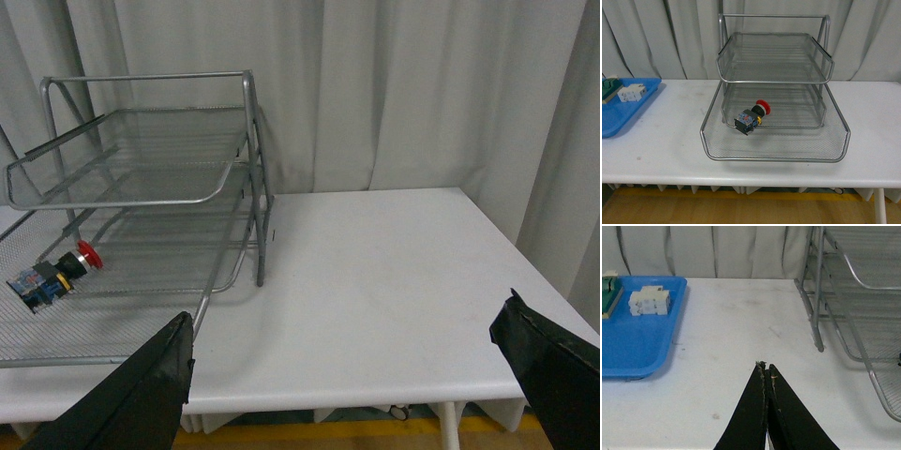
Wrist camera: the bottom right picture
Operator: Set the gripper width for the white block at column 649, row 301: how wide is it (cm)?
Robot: 8.1
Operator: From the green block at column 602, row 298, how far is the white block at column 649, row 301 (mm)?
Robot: 105
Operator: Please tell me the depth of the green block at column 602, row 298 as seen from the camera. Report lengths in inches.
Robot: 24.0
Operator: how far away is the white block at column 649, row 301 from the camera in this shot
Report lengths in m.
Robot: 0.597
